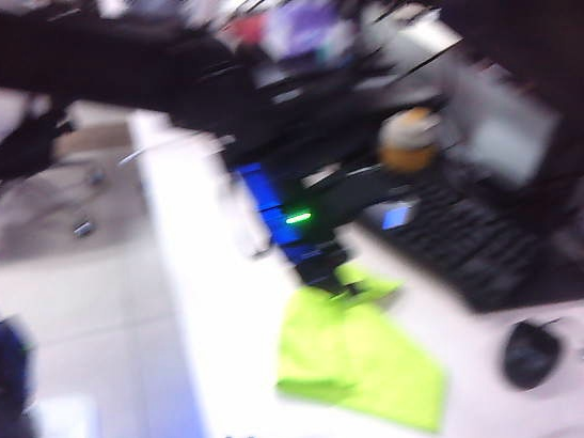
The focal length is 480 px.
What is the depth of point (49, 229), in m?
2.047
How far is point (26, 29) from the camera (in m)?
0.263
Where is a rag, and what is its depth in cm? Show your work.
Location: (358, 357)
Edges: (282, 321), (437, 361)
Size in pixels = √((437 − 282)² + (361 − 321)²) = 160 px
True size ≈ 19.1 cm
Distance from the camera = focal length × true size ÷ size in pixels = 480 × 19.1 ÷ 160 = 57.3 cm
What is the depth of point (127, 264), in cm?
188.7
